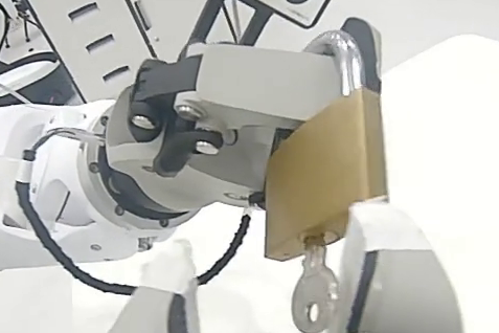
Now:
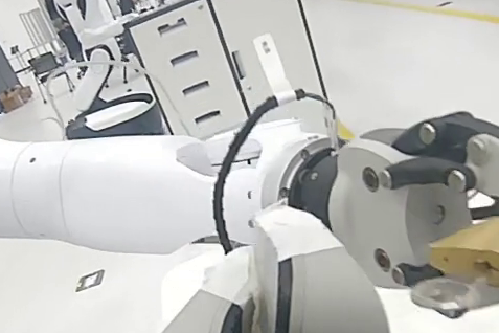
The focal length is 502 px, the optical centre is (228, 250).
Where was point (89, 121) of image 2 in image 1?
out of view
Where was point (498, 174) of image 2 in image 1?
moved
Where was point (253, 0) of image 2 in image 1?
out of view
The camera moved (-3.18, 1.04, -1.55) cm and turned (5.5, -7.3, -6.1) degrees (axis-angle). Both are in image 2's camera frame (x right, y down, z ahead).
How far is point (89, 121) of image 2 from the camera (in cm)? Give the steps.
Match in image 1: out of view, so can't triangulate
Depth by eye ≈ 315.4 cm
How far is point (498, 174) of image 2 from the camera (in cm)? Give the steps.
Match in image 1: it moved, so can't triangulate
Depth by eye ≈ 17.7 cm
